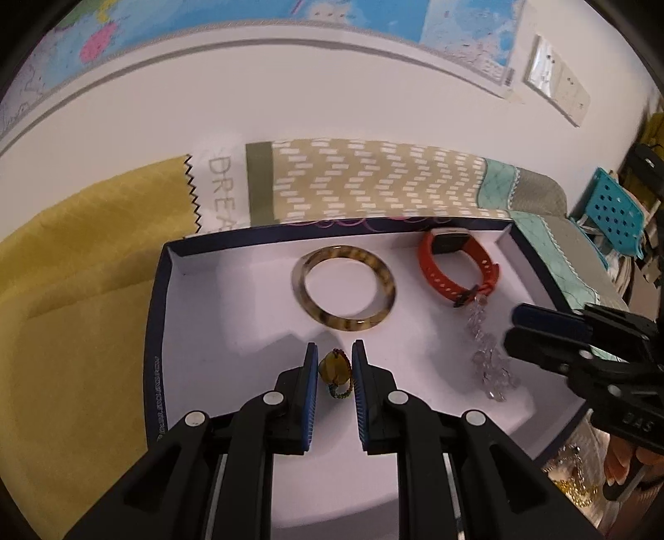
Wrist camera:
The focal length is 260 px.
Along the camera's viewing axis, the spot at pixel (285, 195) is 217 mm out.
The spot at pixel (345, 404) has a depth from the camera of 122 mm.
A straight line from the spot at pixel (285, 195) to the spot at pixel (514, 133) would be 343 mm long.
